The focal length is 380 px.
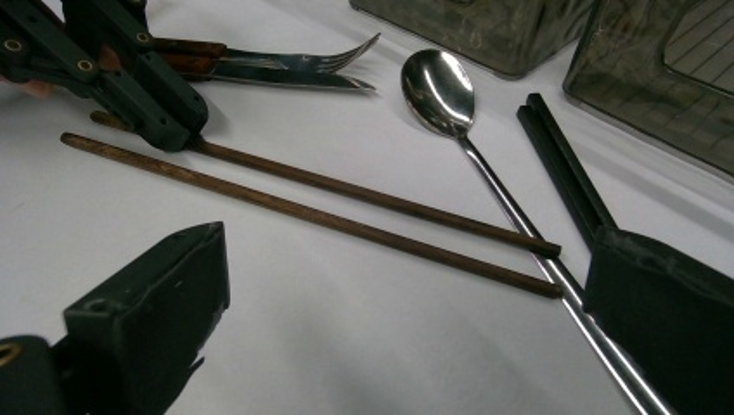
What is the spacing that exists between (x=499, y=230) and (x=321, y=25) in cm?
20.2

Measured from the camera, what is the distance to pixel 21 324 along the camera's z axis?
0.465 feet

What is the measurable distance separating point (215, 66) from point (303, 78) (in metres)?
0.06

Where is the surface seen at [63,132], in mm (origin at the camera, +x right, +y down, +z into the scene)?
(-175, -43, 215)

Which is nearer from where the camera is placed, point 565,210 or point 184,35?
point 565,210

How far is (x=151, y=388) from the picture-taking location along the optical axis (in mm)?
57

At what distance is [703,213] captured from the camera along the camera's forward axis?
14.7 cm

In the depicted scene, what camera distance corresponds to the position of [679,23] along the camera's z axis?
0.462 feet

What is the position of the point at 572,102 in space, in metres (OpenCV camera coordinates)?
(0.105, -0.054, 0.191)

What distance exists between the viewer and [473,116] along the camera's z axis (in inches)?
7.55

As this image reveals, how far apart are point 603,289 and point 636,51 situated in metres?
0.13

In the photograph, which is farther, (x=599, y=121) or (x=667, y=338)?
(x=599, y=121)

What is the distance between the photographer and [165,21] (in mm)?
294

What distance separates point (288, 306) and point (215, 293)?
0.07 m

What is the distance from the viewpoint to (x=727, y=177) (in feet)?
0.51

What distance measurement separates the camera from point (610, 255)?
2.95 inches

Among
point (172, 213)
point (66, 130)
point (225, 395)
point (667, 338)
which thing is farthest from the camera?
point (66, 130)
